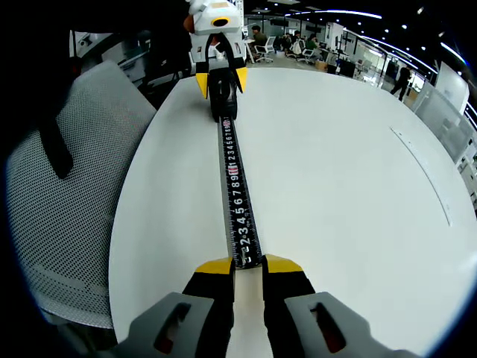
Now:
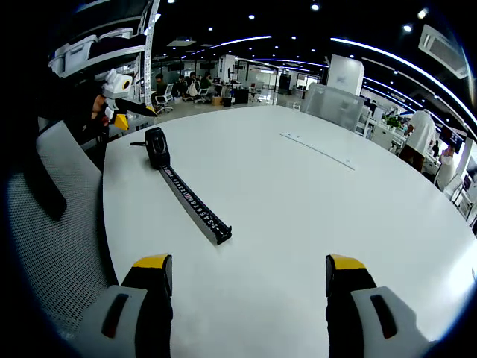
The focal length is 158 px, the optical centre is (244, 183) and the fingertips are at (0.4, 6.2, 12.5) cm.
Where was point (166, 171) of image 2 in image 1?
[225, 125]
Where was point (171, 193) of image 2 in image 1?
[217, 157]
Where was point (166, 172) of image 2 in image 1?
[223, 127]
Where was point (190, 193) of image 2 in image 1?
[239, 166]
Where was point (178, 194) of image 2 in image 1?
[222, 162]
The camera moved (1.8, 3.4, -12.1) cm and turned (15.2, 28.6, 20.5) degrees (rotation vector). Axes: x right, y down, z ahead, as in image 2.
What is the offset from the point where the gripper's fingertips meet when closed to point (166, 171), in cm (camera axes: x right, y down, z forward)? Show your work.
Match in image 1: (225, 125)
Lens distortion: too large to triangulate
Depth: about 31.1 cm
Right of the camera: about -16.9 cm
Down from the camera: about -2.6 cm
Offset = (right, down, depth) - fingertips = (-16.9, -2.6, 31.1) - (0.4, 6.2, 12.5) = (-17.3, -8.8, 18.6) cm
Between the fingers? no
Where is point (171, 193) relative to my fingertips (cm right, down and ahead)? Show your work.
Match in image 1: (217, 157)
Lens distortion: too large to triangulate
Depth: about 27.3 cm
Right of the camera: about -13.8 cm
Down from the camera: about 2.0 cm
Offset = (right, down, depth) - fingertips = (-13.8, 2.0, 27.3) - (0.4, 6.2, 12.5) = (-14.2, -4.2, 14.8) cm
Between the fingers? no
